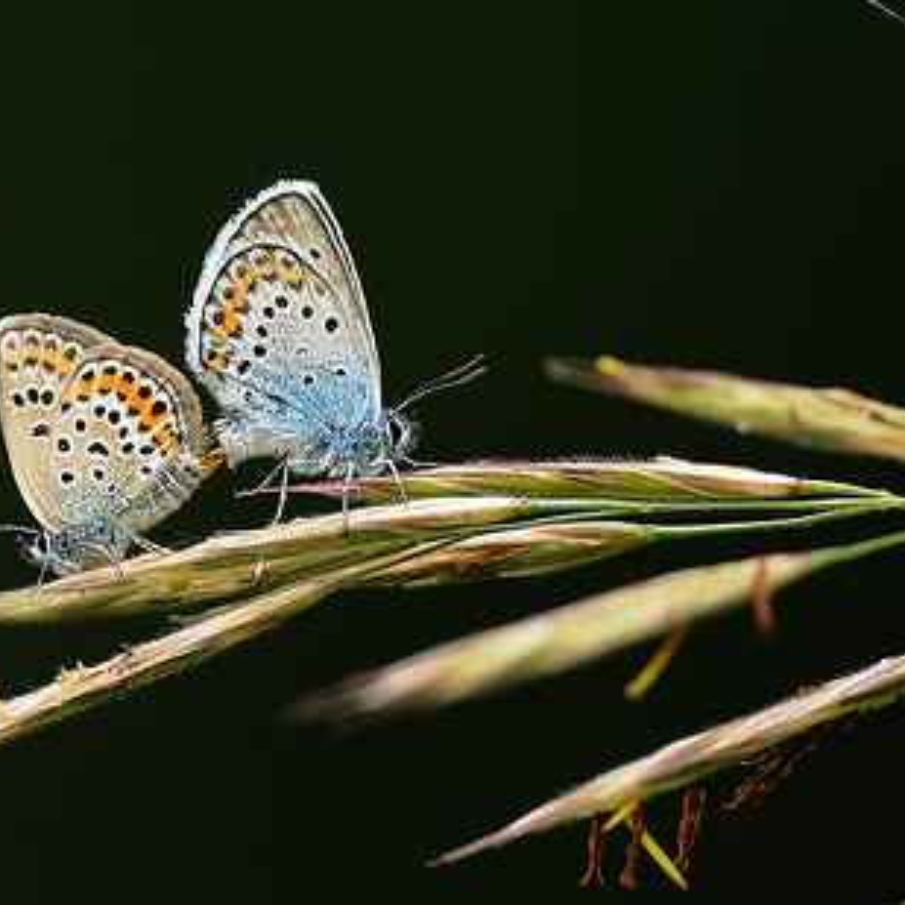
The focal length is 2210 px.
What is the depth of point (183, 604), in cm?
10.1
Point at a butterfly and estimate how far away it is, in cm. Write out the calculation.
Pixel: (294, 344)
Edges: (247, 203), (347, 481)
Size in the image = sqrt((347 - 247)^2 + (481 - 203)^2) = 295 px
Physical size ≈ 1.7 cm
Depth = focal length * physical size / size in the image = 2210 * 1.7 / 295 = 12.7 cm
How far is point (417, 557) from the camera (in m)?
0.099
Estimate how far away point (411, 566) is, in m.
0.098
